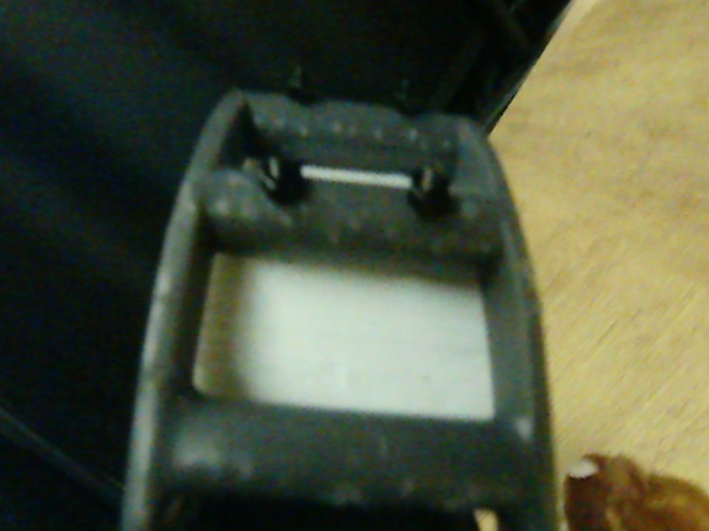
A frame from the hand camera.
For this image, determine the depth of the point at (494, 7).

Its depth is about 0.72 m.

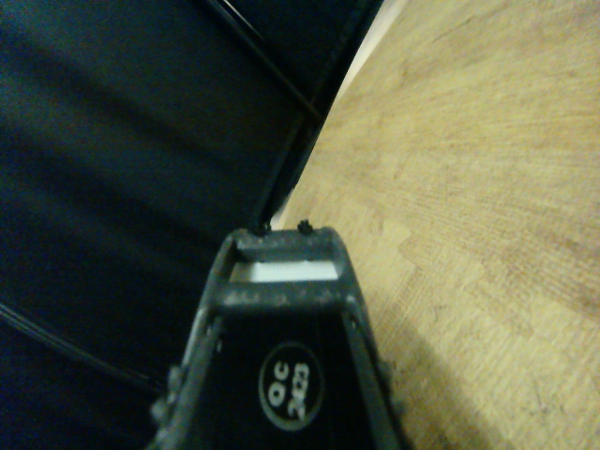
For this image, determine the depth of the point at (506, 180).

Its depth is about 0.17 m.

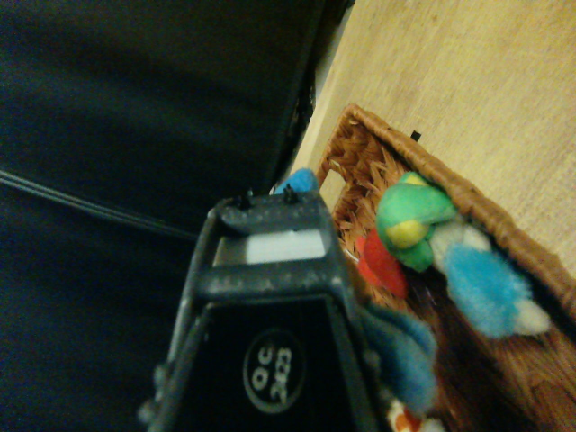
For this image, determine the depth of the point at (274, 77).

Its depth is about 0.69 m.

